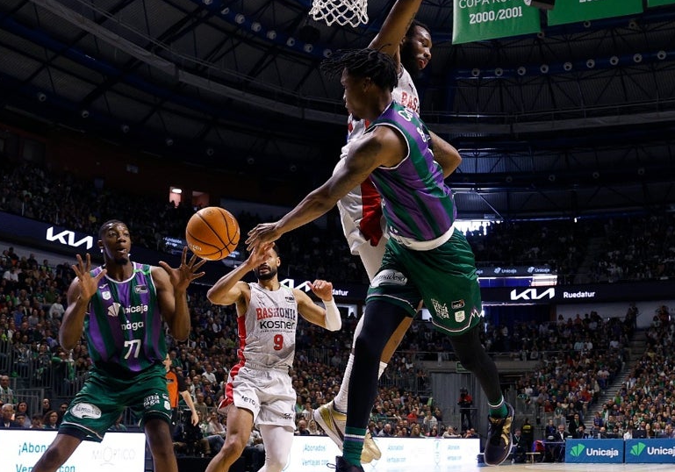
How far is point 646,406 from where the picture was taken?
31.5 meters

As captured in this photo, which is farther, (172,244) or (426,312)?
(426,312)

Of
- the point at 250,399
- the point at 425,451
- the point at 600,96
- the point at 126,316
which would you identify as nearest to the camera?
the point at 126,316

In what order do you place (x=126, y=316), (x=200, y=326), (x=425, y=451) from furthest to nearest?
(x=200, y=326) > (x=425, y=451) > (x=126, y=316)

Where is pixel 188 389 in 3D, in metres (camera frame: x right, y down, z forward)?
(-3.11, 3.19, 18.47)

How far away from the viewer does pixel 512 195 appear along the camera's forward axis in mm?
43567

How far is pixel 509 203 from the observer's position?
43.8 meters

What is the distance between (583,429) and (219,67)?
1801 centimetres

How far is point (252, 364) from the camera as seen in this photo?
7357 millimetres

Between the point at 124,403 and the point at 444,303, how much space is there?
93.4 inches

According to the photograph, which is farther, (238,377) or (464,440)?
(464,440)

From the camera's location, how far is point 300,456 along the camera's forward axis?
758 inches

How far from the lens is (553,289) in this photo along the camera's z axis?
39660 mm

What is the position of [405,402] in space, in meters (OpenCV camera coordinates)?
(2.45, 5.97, 32.03)

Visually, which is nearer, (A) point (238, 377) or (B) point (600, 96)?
(A) point (238, 377)

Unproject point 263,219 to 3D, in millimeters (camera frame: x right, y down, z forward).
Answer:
(-3209, -703, 38665)

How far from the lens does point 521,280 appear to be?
39.8 m

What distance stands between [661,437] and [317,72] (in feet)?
58.7

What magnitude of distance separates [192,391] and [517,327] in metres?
23.1

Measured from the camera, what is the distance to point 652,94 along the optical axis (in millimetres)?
35445

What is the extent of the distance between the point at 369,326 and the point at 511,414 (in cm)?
139

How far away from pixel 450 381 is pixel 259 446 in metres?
22.3

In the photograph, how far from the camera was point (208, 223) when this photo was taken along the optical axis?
6.63 metres
